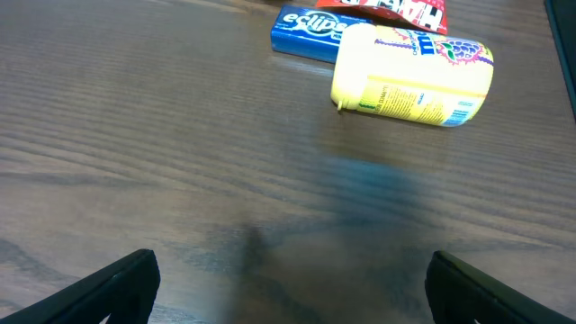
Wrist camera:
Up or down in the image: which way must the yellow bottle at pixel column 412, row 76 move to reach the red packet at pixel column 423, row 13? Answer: up
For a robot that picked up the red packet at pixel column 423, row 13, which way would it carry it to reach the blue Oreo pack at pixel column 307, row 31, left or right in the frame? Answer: left
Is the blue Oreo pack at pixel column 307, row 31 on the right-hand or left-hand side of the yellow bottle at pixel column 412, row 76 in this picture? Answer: left
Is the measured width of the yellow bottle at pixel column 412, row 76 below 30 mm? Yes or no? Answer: No
